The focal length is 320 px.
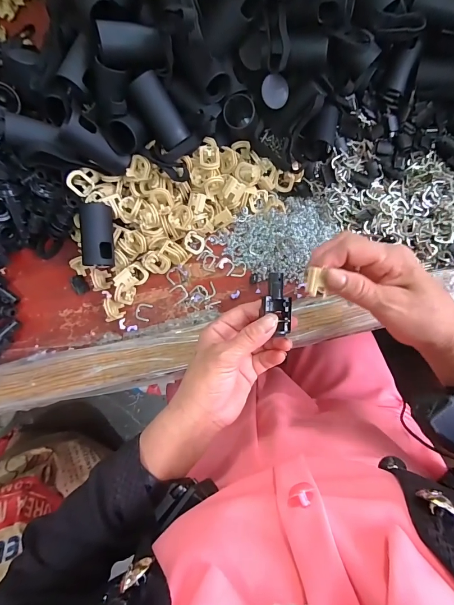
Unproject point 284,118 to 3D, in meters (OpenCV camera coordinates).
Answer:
(0.061, -0.195, 0.347)

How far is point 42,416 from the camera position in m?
1.070

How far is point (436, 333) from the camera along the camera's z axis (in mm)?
222

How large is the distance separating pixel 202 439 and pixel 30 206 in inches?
11.09

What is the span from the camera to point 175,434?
0.252m

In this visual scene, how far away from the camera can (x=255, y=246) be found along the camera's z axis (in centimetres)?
36.1

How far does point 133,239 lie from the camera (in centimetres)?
35.8

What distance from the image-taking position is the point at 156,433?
0.838 ft

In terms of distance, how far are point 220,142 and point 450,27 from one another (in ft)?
0.797

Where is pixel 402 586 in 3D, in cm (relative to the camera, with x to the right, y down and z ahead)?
(7.3, 11.8, 12.7)

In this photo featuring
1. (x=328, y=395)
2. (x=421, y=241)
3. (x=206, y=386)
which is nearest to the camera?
(x=206, y=386)

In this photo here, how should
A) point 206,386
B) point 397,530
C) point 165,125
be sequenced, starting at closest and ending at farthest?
point 397,530, point 206,386, point 165,125

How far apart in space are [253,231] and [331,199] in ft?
0.312

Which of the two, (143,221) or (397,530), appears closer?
(397,530)

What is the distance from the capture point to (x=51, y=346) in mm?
366

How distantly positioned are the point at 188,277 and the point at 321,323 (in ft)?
0.513

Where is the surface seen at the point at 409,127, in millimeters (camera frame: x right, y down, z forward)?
(204, -195, 358)

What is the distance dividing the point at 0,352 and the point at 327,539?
14.54 inches

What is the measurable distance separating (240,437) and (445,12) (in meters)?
0.455

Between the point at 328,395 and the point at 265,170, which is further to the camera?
the point at 328,395

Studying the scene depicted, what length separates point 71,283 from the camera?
375 mm

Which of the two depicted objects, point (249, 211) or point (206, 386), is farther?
point (249, 211)

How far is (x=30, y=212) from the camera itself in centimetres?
33.4
